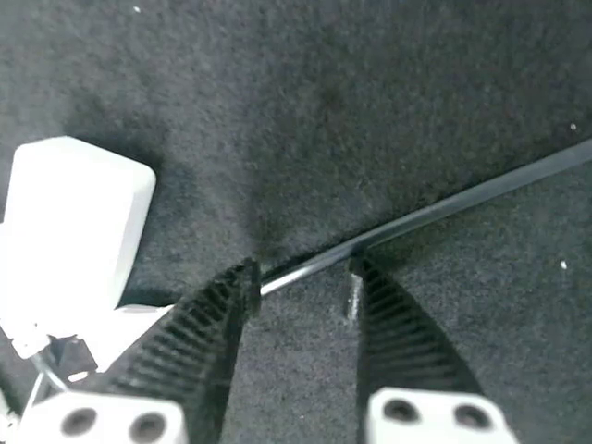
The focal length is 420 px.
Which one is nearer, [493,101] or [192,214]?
[493,101]

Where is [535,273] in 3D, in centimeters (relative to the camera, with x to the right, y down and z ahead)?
(6.7, 1.6, 11.6)

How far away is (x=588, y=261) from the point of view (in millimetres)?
112

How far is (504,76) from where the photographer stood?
0.097 meters

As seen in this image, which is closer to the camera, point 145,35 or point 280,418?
point 145,35

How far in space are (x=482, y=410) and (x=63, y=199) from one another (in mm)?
101

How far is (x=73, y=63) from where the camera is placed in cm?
10.9

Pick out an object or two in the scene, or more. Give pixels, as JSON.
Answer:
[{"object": "black cord", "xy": [444, 208]}]

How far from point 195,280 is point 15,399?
0.316 feet

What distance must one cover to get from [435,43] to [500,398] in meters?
0.109

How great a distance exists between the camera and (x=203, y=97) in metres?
0.108

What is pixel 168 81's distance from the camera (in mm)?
107

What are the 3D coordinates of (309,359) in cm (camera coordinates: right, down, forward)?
(0.6, 4.7, 13.7)

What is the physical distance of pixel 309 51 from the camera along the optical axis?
0.100 m

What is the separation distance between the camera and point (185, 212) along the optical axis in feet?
0.398

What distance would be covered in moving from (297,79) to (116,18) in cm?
4.7

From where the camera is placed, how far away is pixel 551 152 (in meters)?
0.103

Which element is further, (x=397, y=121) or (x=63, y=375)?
(x=63, y=375)
